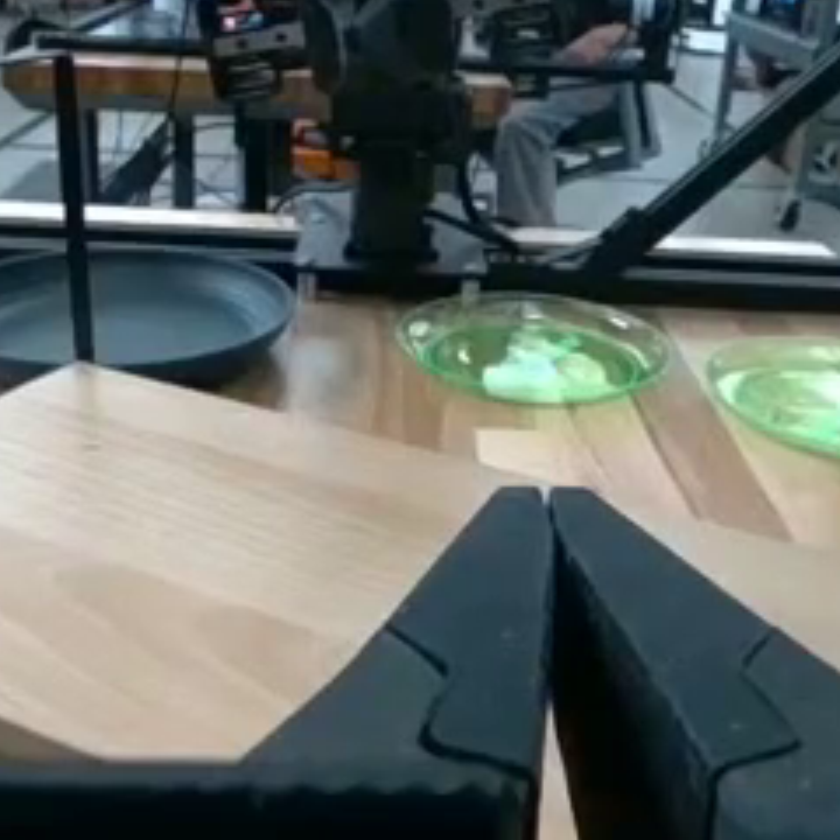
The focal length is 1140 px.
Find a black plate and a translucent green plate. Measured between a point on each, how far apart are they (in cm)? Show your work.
Black plate: pixel (190, 313), depth ≈ 71.0 cm
Translucent green plate: pixel (526, 348), depth ≈ 69.5 cm
Difference in the image plane ≈ 21.0 cm
Depth difference = 71.0 - 69.5 = 1.5 cm
Straight-line distance = sqrt(difference in the image plane^2 + depth difference^2) = sqrt(21.0^2 + 1.5^2) = 21.1 cm
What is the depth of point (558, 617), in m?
0.084
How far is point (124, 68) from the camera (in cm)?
179.6
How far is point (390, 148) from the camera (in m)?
0.747
